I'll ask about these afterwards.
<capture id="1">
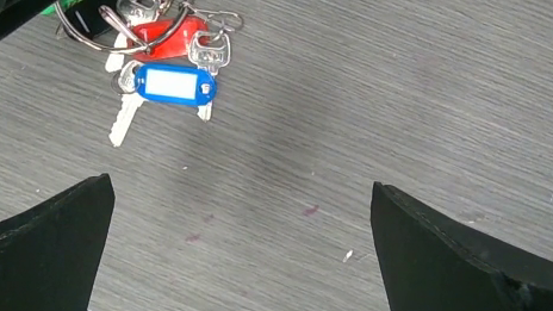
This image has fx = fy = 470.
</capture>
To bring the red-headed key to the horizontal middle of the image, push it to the right.
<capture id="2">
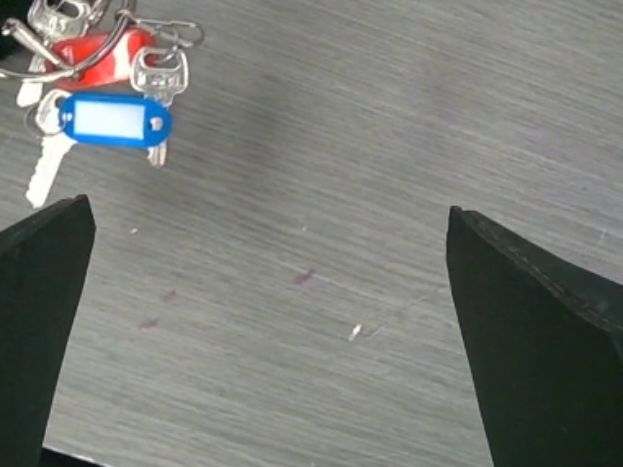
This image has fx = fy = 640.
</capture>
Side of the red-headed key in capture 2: left.
